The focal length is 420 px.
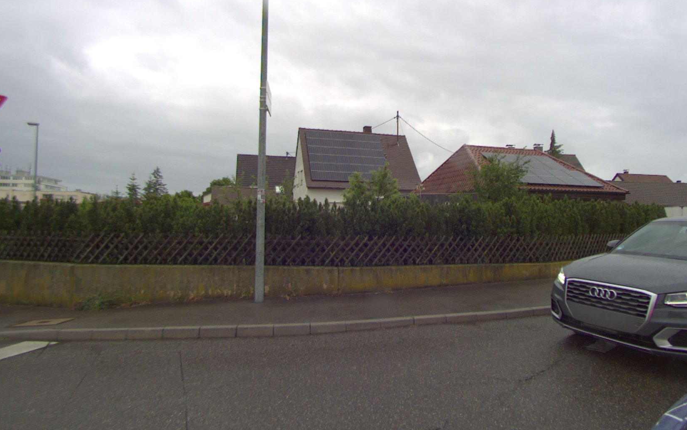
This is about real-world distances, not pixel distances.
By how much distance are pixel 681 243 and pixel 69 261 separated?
34.2 feet

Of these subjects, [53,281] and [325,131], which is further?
[325,131]

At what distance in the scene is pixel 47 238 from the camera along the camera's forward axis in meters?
8.18

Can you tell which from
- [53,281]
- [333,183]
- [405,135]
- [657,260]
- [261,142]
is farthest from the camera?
[405,135]

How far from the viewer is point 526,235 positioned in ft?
31.1

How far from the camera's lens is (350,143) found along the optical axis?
110ft

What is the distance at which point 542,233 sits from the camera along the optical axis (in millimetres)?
9694

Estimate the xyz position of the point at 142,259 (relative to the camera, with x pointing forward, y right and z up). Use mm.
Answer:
(7888, -3803, -802)

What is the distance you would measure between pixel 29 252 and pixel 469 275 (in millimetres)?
9044

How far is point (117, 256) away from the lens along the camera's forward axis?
8044 mm

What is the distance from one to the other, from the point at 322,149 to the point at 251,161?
2249cm

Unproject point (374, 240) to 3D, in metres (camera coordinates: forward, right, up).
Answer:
(8.06, 0.61, -0.47)

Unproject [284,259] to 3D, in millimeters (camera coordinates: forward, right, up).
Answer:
(8173, -1153, -846)

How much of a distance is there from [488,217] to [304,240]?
12.9ft

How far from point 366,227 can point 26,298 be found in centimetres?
678

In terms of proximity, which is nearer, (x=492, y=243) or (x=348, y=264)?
(x=348, y=264)

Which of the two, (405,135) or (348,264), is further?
(405,135)

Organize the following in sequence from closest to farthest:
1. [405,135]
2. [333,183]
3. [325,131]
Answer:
[333,183] → [325,131] → [405,135]

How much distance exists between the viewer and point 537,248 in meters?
9.34

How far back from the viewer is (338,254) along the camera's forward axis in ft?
25.9

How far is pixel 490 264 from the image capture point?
8.82 m

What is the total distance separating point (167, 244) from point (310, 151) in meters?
24.6

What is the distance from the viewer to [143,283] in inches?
306
